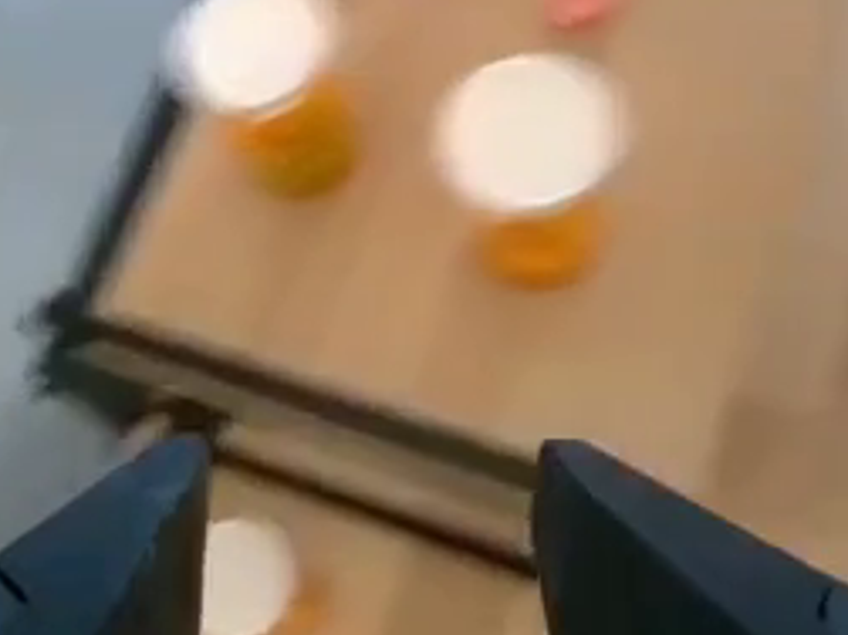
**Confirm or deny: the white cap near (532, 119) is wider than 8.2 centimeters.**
No.

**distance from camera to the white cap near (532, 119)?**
29.6 centimeters.

